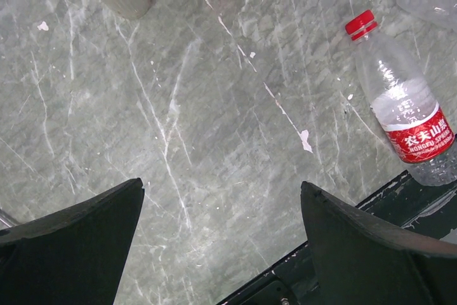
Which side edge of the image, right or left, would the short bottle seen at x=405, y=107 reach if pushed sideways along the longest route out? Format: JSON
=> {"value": "left"}
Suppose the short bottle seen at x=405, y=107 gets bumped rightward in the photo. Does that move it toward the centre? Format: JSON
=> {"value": "no"}
